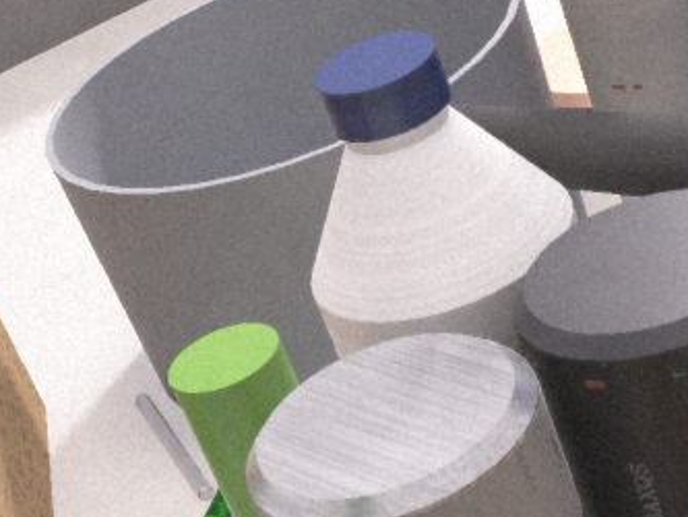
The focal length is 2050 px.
> how far away is the spot at pixel x=362, y=327 from the camera in this shot
Tell me briefly.
Approximately 48.8 centimeters.
> camera to the spot at pixel x=542, y=7 distance pls
Tell me briefly.
Somewhere near 91.5 centimeters.
> Please determine how far apart the spot at pixel x=649, y=56 and the spot at pixel x=145, y=89 are. Tell me briefly.
Close to 20.9 centimeters.
> Straight-line distance, the spot at pixel x=11, y=166 to the spot at pixel x=542, y=7? Tell me briefly.
Looks like 25.5 centimeters.
> Is the spot at pixel x=467, y=511 nearer than 100 centimeters to the camera or not?
yes
> is the spot at pixel x=11, y=166 behind the spot at pixel x=649, y=56 depth-wise
yes
